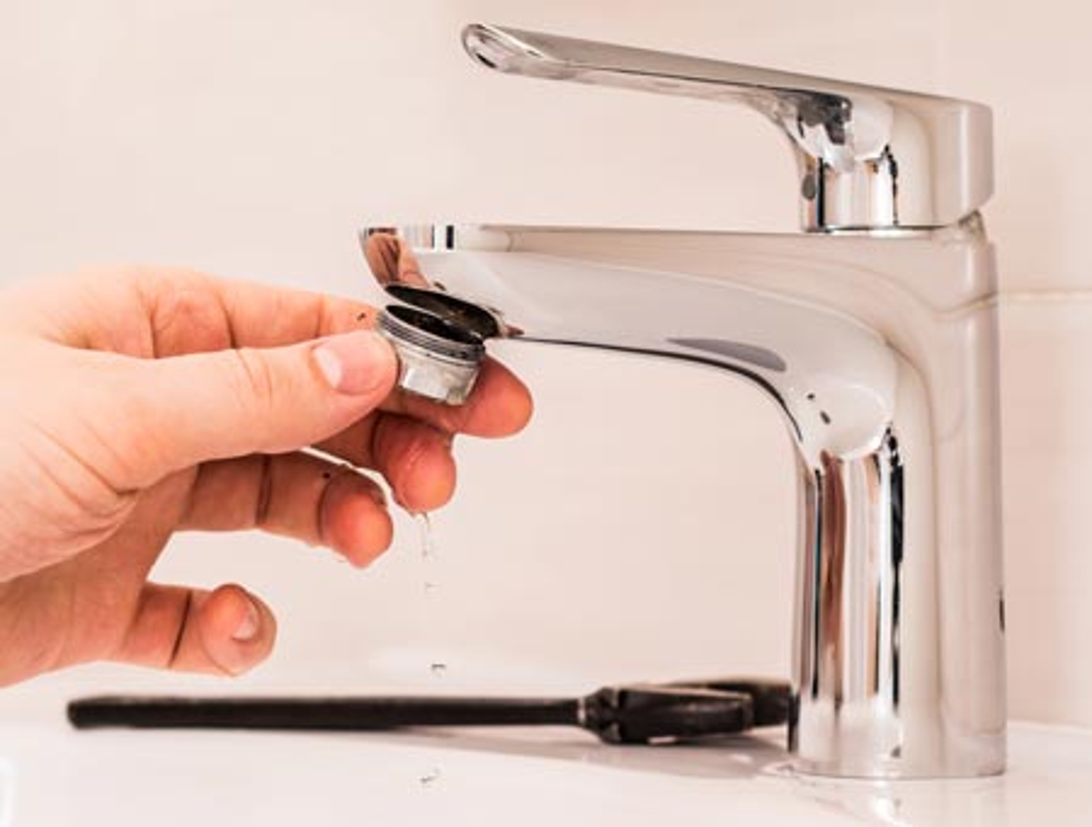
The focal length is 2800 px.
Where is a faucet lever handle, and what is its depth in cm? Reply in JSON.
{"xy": [819, 122], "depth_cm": 59.0}
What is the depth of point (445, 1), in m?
0.712
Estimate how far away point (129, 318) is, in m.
0.625
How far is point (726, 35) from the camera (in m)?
0.678
